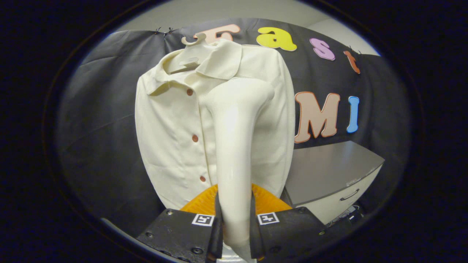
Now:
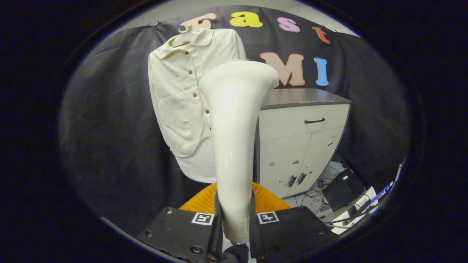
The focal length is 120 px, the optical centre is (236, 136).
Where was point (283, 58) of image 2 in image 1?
[319, 100]
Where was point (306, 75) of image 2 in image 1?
[339, 121]
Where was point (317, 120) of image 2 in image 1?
[352, 197]
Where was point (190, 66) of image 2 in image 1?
[195, 123]
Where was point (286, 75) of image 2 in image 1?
[319, 124]
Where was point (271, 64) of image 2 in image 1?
[306, 109]
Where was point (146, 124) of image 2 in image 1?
[140, 175]
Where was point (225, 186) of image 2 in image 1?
moved
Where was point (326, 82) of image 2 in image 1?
[355, 128]
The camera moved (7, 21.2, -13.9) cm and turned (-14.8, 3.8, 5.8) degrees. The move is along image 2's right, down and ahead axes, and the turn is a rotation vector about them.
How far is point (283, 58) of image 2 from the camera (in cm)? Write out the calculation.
Match in image 1: (319, 100)
Lens distortion: too large to triangulate
Depth by eye: about 59.2 cm
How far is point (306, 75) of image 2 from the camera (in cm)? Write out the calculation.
Match in image 1: (339, 121)
Lens distortion: too large to triangulate
Depth by eye: about 65.1 cm
